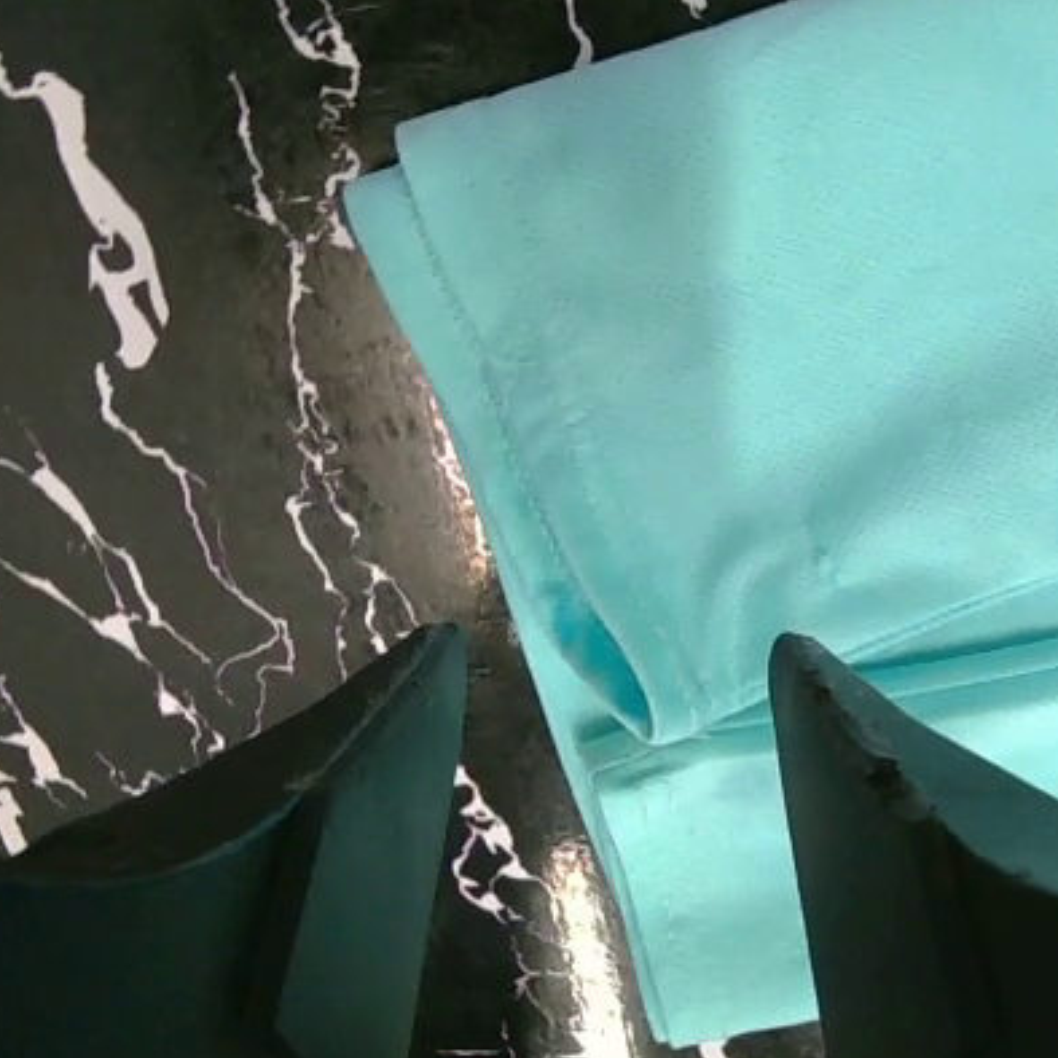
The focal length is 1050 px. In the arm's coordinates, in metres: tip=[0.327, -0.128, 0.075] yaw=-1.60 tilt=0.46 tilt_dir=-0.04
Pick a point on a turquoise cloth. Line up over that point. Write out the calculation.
Turquoise cloth: pixel (986, 318)
Going straight down, the gripper lands at: (618, 499)
Offset right in the picture ≈ 0.067 m
Offset up in the picture ≈ 0.037 m
Picture right, in the arm's axes = (cos(yaw), sin(yaw)) = (cos(-1.60), sin(-1.60)) = (-0.029, -1.000)
Picture up, in the arm's axes = (-sin(yaw), cos(yaw)) = (1.000, -0.029)
Move = offset right × picture right + offset up × picture up = 0.067 × (-0.029, -1.000) + 0.037 × (1.000, -0.029) = (0.035, -0.068) m
Goal = tip + move = (0.327, -0.128) + (0.035, -0.068) = (0.362, -0.196) m
Length of the move = √(0.035² + (-0.068)²) = 0.076 m
Lined up already (within 0.02 m)? 0.076 ≥ 0.02, so no
